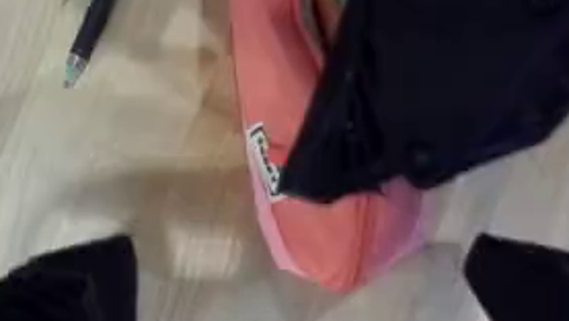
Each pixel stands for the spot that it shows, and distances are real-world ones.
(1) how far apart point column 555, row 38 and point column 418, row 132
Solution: 27 millimeters
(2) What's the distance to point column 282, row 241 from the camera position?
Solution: 372 millimeters
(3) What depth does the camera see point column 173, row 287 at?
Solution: 388 millimeters
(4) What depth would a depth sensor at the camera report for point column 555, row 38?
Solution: 120 millimeters
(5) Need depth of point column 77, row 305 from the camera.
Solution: 128 millimeters
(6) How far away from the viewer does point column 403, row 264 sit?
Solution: 400 millimeters
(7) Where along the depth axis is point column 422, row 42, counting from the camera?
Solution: 131 millimeters
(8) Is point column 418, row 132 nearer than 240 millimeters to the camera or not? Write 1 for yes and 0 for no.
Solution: 1
